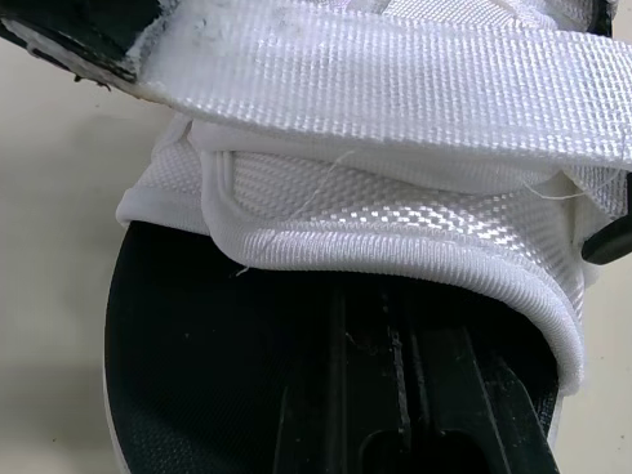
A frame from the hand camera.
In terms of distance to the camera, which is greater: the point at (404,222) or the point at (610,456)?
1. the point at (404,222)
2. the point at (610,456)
2. the point at (610,456)
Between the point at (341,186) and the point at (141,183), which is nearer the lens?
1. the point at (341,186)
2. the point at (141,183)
1. the point at (341,186)
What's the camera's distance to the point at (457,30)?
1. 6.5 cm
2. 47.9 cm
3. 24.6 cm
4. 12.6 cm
1. 6.5 cm
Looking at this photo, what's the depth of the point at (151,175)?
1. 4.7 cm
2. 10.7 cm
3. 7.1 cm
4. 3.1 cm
2. 10.7 cm
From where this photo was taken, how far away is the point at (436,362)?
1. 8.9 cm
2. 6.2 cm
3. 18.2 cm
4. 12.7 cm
2. 6.2 cm
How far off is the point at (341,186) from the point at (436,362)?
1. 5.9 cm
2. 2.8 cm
2. 2.8 cm
